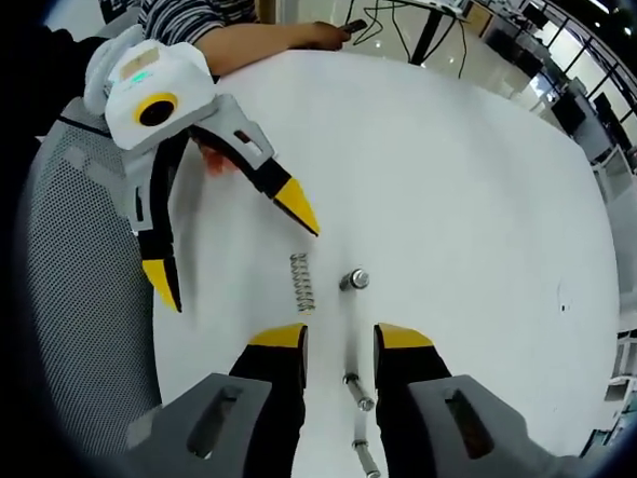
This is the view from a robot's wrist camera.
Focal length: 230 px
Which one is more in the foreground, the surface at <430, 163> or the surface at <148, 140>?
The surface at <148, 140>, by the look of it.
I'm trying to tell which is farther from the camera, the surface at <207, 217> or the surface at <379, 44>.
Looks like the surface at <379, 44>.
Need the closer of the surface at <245, 74> and the surface at <307, 421> to the camera.
The surface at <307, 421>, I think.
is the surface at <516, 267> closer than 40 cm to the camera
Answer yes or no.
yes
Say how far the surface at <516, 267> is from the surface at <430, 163>.
18.8 cm or so.
The surface at <207, 217> from the surface at <148, 140>, distance?
Best guess: 12.2 cm.
Please give distance of the surface at <379, 44> from the surface at <245, 74>.
About 174.9 cm, straight-line.
